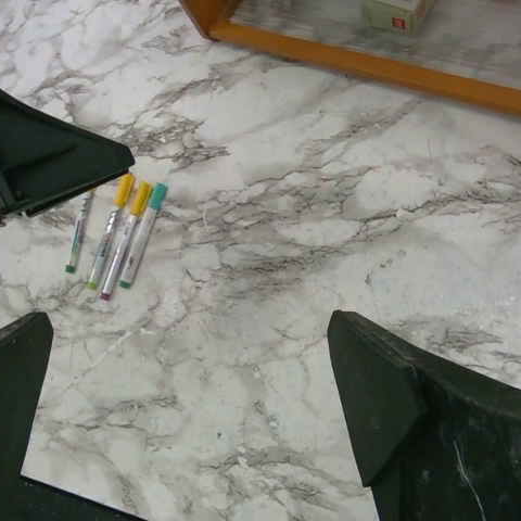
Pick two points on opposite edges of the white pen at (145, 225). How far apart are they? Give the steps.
Real size ≈ 12.2 cm
Opposite edges: (123, 287), (161, 183)
Apparent size = √((161 − 123)² + (287 − 183)²) = 111 px
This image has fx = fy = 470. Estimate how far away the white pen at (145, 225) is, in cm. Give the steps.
Distance from the camera = focal length × real size / apparent size = 470 × 12.2 / 111 = 51.7 cm
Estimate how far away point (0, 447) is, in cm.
11.1
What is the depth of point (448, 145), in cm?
41.1
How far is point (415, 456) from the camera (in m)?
0.090
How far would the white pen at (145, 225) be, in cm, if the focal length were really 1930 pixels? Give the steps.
Distance from the camera = focal length × real size / apparent size = 1930 × 12.2 / 111 = 212.1 cm
